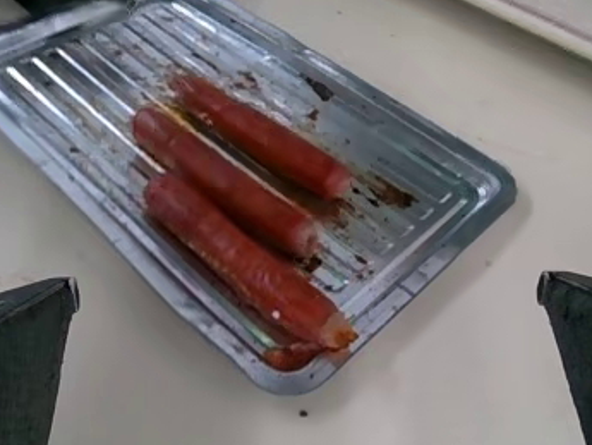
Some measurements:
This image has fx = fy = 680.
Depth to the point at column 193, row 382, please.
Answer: 8.6in
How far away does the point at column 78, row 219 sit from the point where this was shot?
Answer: 10.7in
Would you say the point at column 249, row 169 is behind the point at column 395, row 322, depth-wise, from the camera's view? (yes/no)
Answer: yes
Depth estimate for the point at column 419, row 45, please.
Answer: 14.1in
